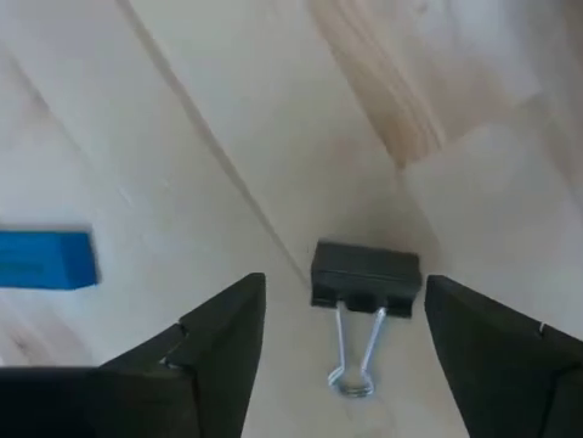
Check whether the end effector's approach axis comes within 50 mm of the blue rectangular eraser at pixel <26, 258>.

No

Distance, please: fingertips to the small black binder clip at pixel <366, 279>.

~1.0 cm

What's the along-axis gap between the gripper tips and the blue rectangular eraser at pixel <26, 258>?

~3.1 cm

